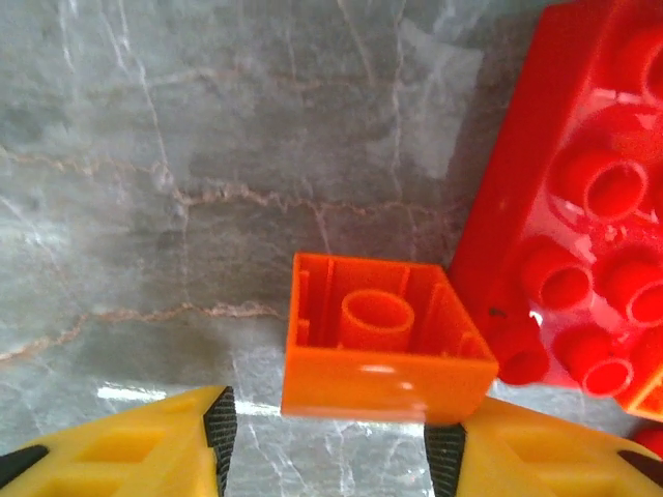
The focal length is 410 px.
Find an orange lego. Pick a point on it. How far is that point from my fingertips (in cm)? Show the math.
Where the fingertips would meet: at (331, 400), depth ≈ 9.4 cm
Orange lego: at (387, 347), depth ≈ 6.6 cm
Forward = object depth - fingertip depth = 6.6 - 9.4 = -2.8 cm
Right of the fingertips ≈ 0.9 cm
Down from the fingertips ≈ -1.9 cm
Straight-line distance = √(forward² + right² + down²) = √((-2.8)² + 0.9² + (-1.9)²) = 3.5 cm
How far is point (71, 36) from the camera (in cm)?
6.6
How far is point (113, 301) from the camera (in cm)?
8.9
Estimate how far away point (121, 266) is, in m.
0.09
